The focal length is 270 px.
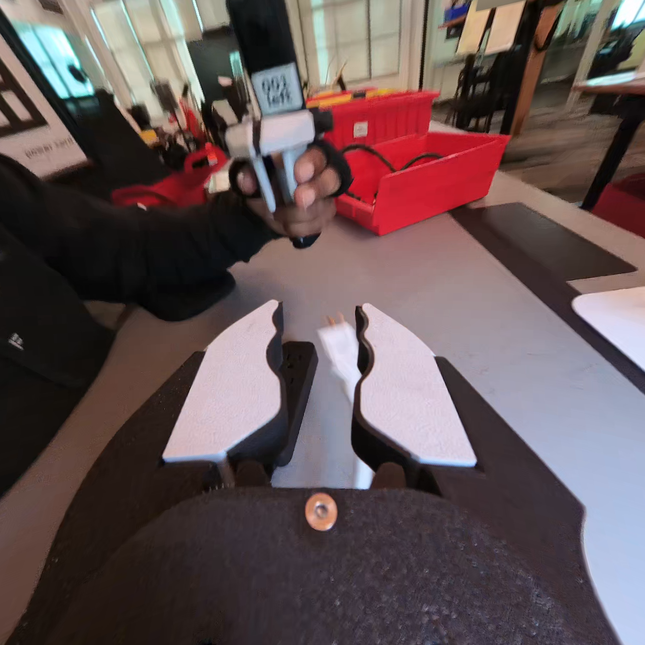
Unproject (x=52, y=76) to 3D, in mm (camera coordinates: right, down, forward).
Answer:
(-4278, -3890, 4283)

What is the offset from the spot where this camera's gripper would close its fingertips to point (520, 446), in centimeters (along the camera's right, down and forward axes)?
(4.8, 3.8, -7.9)

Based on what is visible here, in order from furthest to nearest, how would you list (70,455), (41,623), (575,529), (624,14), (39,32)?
(39,32)
(624,14)
(70,455)
(575,529)
(41,623)

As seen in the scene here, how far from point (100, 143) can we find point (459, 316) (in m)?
1.219

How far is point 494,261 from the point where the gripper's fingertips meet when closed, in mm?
358

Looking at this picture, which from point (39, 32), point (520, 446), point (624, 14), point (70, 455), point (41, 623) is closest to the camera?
point (41, 623)

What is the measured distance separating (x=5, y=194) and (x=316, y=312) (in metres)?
0.371

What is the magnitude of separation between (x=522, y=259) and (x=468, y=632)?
1.487 feet

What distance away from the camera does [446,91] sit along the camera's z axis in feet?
16.287

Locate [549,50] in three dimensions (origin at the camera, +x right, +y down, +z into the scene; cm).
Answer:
(379.6, -454.3, 452.1)

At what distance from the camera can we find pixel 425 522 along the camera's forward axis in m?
0.048

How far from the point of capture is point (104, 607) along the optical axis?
0.039 m

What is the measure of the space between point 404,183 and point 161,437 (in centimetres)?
48.4

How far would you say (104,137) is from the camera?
0.915 m

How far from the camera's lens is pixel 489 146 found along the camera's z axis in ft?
1.546

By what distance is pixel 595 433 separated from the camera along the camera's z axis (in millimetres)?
206

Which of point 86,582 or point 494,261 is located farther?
point 494,261

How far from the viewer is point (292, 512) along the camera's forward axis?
4.9 cm

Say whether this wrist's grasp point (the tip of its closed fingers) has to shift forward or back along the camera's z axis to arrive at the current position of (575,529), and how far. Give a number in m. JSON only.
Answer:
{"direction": "forward", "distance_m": 0.020}

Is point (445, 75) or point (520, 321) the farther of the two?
point (445, 75)

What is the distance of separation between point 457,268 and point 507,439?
37.0 cm

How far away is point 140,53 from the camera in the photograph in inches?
196.68

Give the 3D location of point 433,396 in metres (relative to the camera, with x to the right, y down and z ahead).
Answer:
(0.032, 0.021, 0.077)

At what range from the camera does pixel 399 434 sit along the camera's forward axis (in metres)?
0.067

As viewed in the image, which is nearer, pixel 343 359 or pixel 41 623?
pixel 41 623

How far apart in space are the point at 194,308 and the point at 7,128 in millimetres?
539

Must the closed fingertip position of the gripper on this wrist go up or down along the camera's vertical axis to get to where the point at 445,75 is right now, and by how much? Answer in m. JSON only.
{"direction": "up", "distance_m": 4.270}
